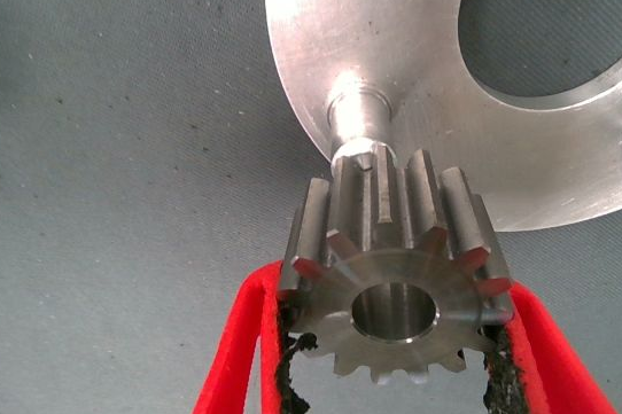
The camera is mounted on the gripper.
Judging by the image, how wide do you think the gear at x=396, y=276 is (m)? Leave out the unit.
0.038

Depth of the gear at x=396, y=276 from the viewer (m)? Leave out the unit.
0.074

